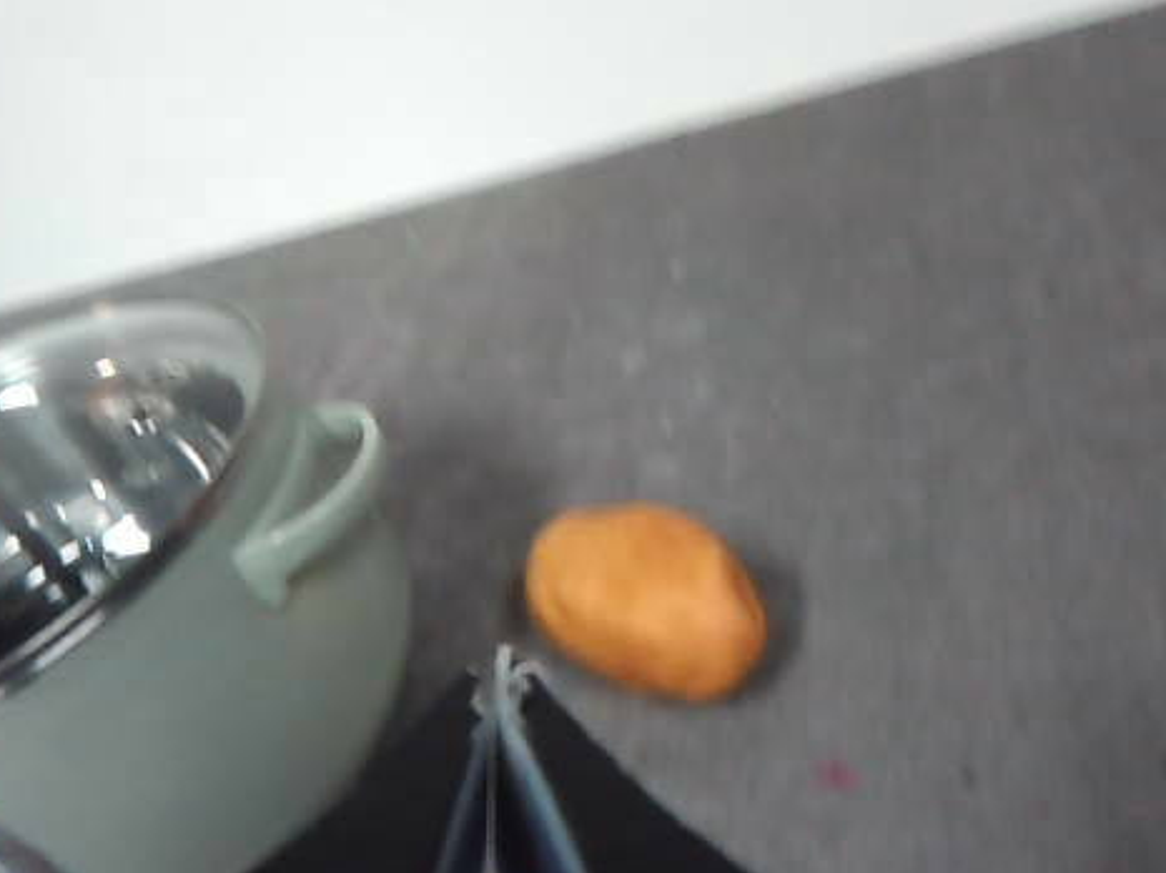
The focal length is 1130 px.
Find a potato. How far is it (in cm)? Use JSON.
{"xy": [650, 600], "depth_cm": 35.8}
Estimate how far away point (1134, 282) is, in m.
0.464
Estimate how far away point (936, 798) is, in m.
0.326
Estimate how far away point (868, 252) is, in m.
0.555
